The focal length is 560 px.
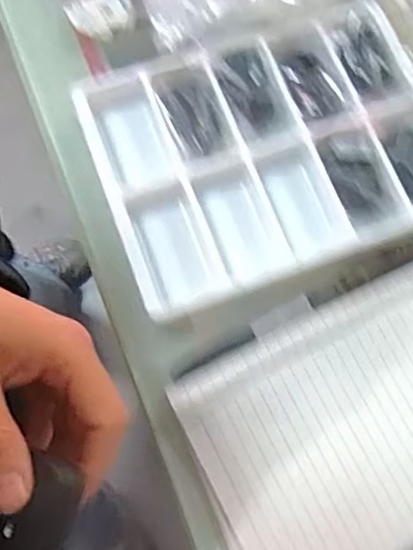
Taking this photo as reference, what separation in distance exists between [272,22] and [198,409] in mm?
278

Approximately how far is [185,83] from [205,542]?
0.30m

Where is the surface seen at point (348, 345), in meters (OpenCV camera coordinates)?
(0.092, 0.045, 0.352)

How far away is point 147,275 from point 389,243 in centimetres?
16.0

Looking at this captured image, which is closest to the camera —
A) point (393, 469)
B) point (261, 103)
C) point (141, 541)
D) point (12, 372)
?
point (12, 372)

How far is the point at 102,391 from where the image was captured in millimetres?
226

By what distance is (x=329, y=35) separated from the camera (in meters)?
0.39

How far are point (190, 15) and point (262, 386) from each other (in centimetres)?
26.9

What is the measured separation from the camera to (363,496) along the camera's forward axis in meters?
0.34

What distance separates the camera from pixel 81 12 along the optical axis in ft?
1.37

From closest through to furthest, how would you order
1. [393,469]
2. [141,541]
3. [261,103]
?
1. [393,469]
2. [261,103]
3. [141,541]

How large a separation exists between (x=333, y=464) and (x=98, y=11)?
36.6 cm

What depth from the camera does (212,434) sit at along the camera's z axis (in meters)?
0.34

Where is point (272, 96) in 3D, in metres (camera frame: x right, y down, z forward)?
(0.048, -0.126, 0.388)

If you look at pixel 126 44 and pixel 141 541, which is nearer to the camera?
pixel 126 44

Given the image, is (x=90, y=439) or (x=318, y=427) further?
(x=318, y=427)

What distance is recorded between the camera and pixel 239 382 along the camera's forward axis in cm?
34.6

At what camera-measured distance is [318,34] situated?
0.39 metres

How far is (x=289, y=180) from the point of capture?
1.243 feet

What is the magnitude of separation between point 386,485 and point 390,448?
0.02 metres

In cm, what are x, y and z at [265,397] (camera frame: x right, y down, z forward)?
(3.8, 7.6, 34.7)

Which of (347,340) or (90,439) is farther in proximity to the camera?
(347,340)

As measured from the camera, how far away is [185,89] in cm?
38.9
